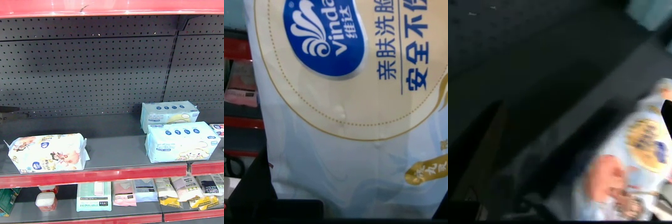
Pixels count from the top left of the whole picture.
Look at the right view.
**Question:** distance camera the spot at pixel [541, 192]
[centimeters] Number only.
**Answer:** 26.8

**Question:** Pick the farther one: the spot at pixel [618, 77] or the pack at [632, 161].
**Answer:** spot at pixel [618, 77]

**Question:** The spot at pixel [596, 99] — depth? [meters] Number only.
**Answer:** 0.356

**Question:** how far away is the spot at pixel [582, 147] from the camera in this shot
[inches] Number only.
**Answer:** 12.1

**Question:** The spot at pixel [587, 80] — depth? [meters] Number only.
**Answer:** 0.374

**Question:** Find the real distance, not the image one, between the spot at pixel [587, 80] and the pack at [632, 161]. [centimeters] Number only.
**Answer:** 20.9

